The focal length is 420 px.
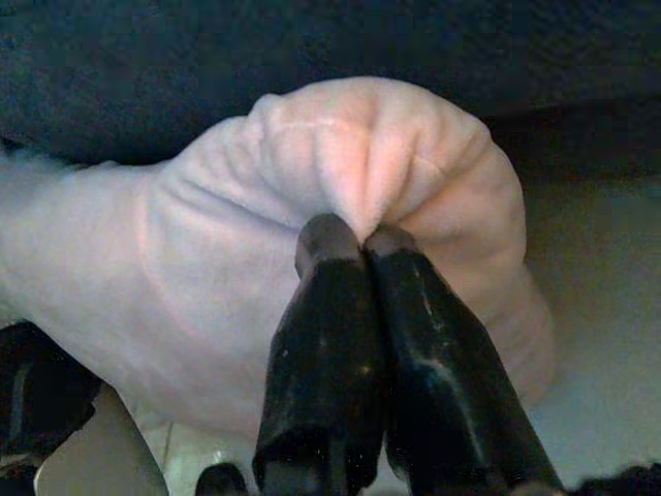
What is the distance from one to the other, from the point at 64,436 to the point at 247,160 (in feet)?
0.934

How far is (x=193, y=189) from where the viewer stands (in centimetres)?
14.5

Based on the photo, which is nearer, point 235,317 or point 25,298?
point 235,317

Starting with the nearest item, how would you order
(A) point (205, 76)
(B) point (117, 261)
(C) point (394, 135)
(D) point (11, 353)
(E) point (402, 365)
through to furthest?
(E) point (402, 365) → (C) point (394, 135) → (A) point (205, 76) → (B) point (117, 261) → (D) point (11, 353)

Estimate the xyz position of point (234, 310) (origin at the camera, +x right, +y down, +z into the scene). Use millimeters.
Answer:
(-33, 23, 142)

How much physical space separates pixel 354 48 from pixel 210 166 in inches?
2.35

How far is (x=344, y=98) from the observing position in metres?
0.110

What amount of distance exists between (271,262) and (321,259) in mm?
58

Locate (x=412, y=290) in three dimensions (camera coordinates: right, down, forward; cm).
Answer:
(1.3, 0.8, 6.8)

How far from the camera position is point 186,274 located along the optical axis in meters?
0.153

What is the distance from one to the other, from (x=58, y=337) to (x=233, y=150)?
192mm

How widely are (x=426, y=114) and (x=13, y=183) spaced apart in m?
0.249

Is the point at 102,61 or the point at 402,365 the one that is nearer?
the point at 402,365

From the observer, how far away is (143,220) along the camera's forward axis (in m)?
0.171

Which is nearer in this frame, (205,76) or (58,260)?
(205,76)

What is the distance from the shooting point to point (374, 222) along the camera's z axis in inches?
3.78

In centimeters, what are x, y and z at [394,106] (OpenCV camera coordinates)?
(1.6, -3.5, 10.8)

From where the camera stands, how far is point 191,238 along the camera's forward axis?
0.147 meters

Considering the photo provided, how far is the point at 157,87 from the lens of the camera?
14.9 centimetres

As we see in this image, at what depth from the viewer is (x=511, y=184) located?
0.421 ft

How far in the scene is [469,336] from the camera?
0.062 metres

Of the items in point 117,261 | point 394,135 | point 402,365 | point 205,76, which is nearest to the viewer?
point 402,365

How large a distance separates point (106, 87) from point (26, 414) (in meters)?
0.235
